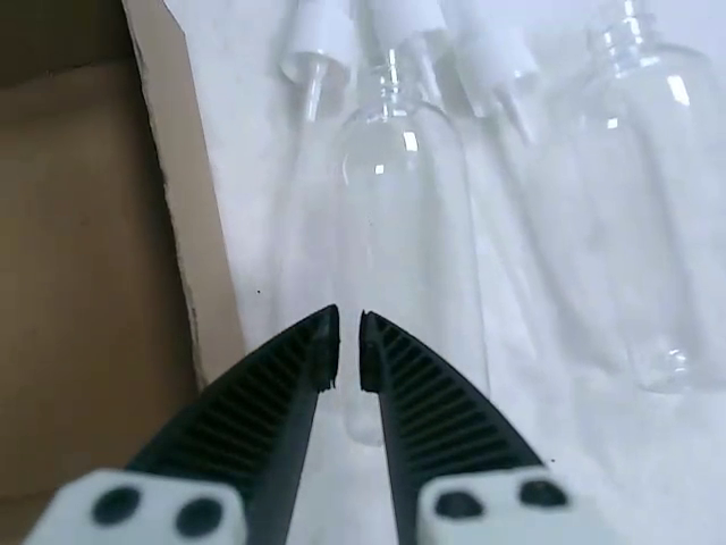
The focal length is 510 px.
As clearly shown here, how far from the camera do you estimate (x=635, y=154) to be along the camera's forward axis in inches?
7.00

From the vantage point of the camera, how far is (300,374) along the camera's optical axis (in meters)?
0.11

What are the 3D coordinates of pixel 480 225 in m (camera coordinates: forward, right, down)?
(0.179, 0.038, -0.017)

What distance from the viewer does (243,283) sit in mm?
180

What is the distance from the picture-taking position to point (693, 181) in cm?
17.5

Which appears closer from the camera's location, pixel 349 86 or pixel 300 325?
pixel 300 325

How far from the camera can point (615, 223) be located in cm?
17.7

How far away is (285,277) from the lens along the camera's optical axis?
0.18m

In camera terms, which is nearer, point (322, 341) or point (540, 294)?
point (322, 341)

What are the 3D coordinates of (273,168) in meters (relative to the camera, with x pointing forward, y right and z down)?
(0.185, -0.036, -0.038)

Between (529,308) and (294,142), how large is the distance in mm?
102

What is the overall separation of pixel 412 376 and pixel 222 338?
65mm

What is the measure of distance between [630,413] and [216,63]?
190 mm

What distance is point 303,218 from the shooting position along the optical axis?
0.18 metres

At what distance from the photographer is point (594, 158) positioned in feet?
0.59

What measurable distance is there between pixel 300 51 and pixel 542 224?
101 mm

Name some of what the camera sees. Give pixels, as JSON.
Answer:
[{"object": "clear bottles", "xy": [404, 181]}]
